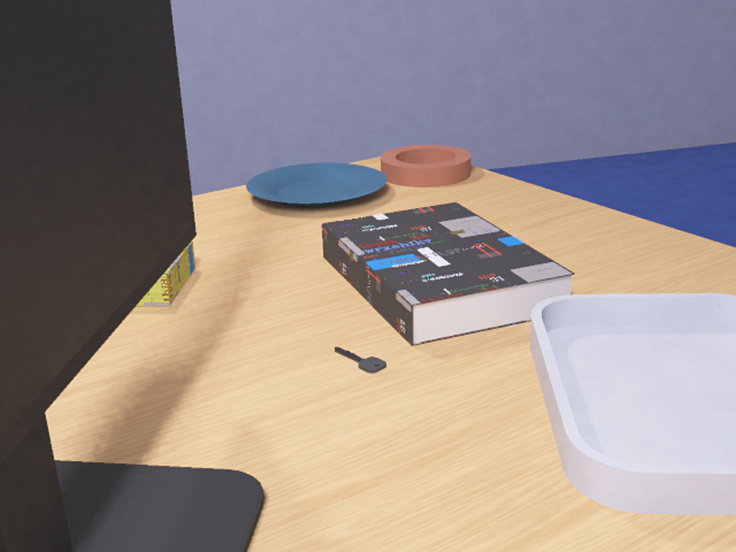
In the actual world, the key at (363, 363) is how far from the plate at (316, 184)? 0.474 meters
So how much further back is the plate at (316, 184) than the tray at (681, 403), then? 0.499 meters
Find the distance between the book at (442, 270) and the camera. 0.747 meters
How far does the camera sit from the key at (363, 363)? 0.667 meters
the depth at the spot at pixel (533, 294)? 0.727 meters
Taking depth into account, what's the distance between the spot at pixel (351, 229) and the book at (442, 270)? 0.135 meters
